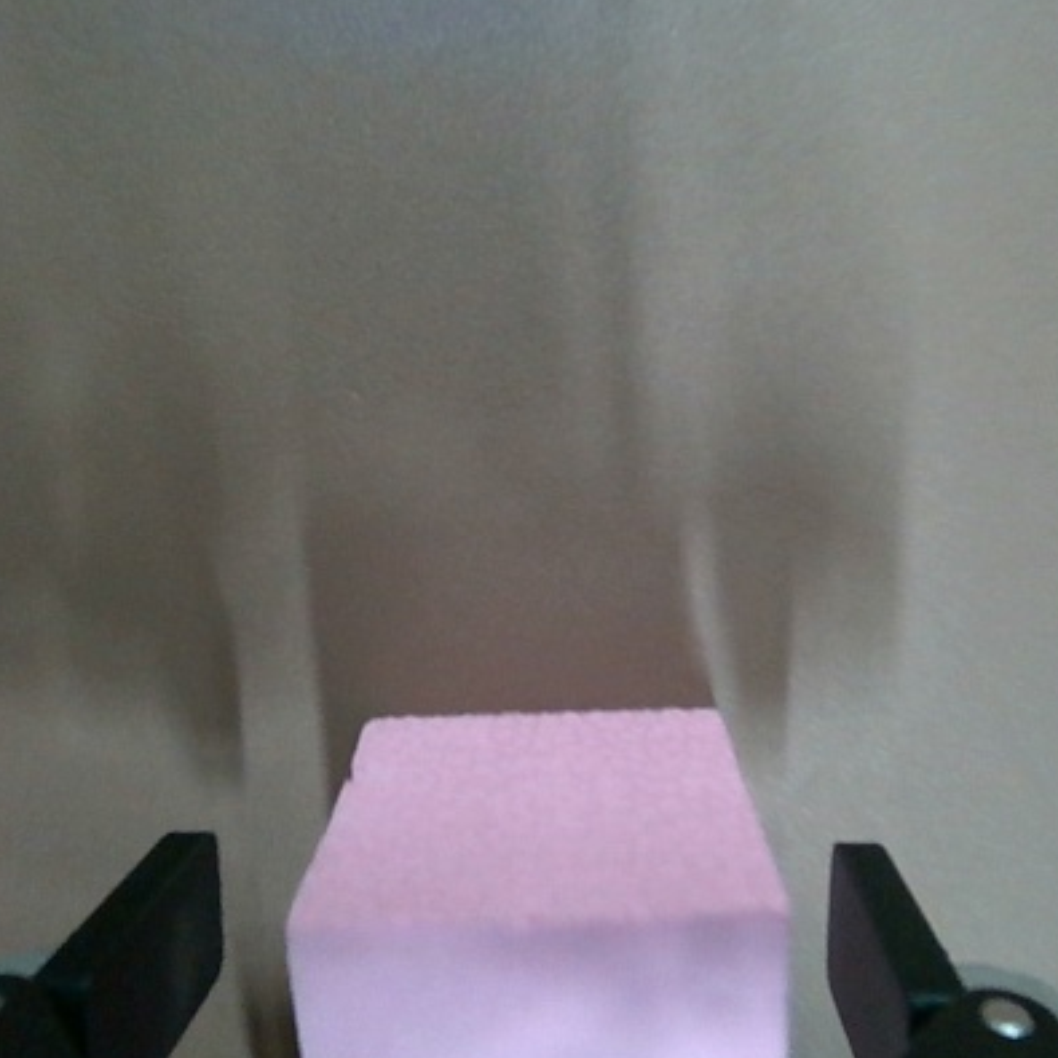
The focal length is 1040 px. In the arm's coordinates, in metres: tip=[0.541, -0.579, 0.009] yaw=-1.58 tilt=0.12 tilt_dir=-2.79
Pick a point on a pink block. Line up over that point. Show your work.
Pink block: at (539, 920)
Where the gripper would land: (527, 896)
Error right in the picture ≈ 0.003 m
Error up in the picture ≈ 0.025 m (measured parallel to the ground, though from here the point appears below the landing spot)
Picture right, in the arm's axes = (cos(yaw), sin(yaw)) = (cos(-1.58), sin(-1.58)) = (-0.009, -1.000)
Picture up, in the arm's axes = (-sin(yaw), cos(yaw)) = (1.000, -0.009)
Move = error right · picture right + error up · picture up = 0.003 · (-0.009, -1.000) + 0.025 · (1.000, -0.009) = (0.025, -0.003) m
New position = tip + move = (0.541, -0.579) + (0.025, -0.003) = (0.566, -0.582) m
Distance to move = √(0.025² + (-0.003)²) = 0.025 m
Lined up before the move (within 0.02 m)? 0.025 ≥ 0.02, so no
